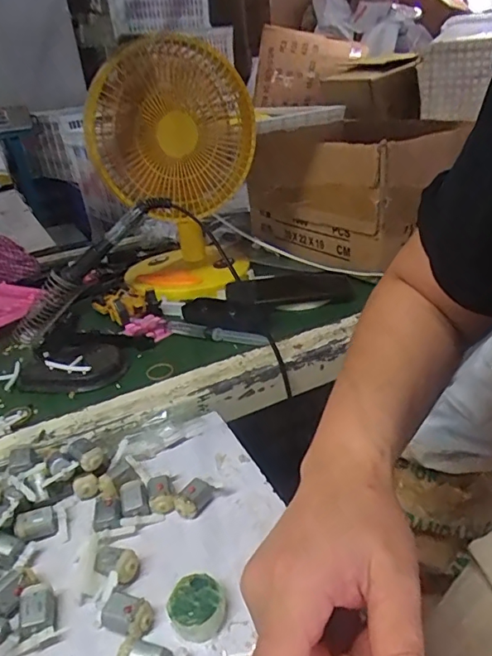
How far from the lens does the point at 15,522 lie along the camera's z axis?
14.03 inches

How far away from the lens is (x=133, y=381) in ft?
1.76

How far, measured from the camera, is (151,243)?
936mm

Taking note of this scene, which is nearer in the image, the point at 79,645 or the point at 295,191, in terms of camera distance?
the point at 79,645

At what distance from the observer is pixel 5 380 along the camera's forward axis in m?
0.56

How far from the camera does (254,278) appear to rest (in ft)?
2.41

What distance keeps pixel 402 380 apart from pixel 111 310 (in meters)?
0.46

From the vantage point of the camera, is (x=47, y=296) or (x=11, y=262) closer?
(x=47, y=296)

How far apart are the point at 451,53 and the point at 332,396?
1154 millimetres

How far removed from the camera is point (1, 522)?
345 millimetres

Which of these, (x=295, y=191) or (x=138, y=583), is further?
(x=295, y=191)

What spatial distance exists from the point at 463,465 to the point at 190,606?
48.5 cm

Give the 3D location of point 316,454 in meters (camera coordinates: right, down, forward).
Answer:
(0.041, 0.073, 0.286)

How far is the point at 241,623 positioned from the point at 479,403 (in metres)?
0.46

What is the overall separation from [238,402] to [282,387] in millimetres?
50

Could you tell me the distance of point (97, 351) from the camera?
1.871ft

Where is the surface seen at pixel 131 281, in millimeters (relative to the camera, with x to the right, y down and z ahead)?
(-172, -70, 741)

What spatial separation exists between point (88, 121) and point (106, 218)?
4.531 ft

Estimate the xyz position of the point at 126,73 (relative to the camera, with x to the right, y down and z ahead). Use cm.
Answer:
(-14.2, -30.3, 58.7)

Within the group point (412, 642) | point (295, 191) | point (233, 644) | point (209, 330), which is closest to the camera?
point (412, 642)

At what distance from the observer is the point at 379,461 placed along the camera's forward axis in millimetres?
258

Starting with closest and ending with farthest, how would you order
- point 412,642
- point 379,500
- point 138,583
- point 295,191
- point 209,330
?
point 412,642 → point 379,500 → point 138,583 → point 209,330 → point 295,191

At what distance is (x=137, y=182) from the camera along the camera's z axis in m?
0.62
